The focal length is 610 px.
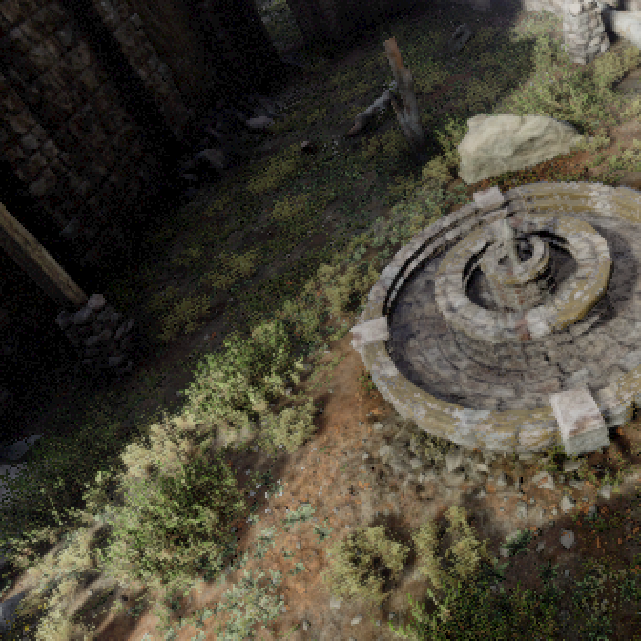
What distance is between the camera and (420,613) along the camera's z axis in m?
5.16

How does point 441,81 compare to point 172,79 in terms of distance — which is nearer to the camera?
point 441,81

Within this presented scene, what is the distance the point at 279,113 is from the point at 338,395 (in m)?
12.6

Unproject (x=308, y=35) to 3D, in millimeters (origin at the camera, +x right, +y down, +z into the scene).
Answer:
(-357, -10113, 20967)

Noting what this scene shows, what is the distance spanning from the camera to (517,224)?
731cm

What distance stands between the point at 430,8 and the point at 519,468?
19410 mm

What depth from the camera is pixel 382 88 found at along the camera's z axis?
15919 millimetres

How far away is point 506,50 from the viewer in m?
12.8

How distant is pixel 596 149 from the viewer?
9002 millimetres

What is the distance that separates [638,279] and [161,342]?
7450 millimetres

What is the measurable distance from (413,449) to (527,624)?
2206 mm

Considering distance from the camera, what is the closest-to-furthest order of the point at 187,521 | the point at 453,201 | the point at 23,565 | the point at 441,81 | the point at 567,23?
the point at 187,521, the point at 23,565, the point at 453,201, the point at 567,23, the point at 441,81

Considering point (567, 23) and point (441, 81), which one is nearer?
point (567, 23)

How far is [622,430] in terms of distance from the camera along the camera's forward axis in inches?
220

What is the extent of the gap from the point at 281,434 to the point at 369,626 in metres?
2.63

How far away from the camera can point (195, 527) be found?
23.9 ft

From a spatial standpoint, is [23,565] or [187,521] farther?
[23,565]

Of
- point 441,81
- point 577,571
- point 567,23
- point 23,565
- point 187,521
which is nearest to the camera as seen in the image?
point 577,571

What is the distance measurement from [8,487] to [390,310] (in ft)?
17.0

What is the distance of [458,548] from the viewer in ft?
18.3

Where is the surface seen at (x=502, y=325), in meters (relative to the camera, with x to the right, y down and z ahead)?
(1.96, 0.04, 6.29)

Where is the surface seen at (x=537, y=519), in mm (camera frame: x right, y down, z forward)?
(1981, 1777, 5472)

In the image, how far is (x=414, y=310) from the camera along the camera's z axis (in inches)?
301
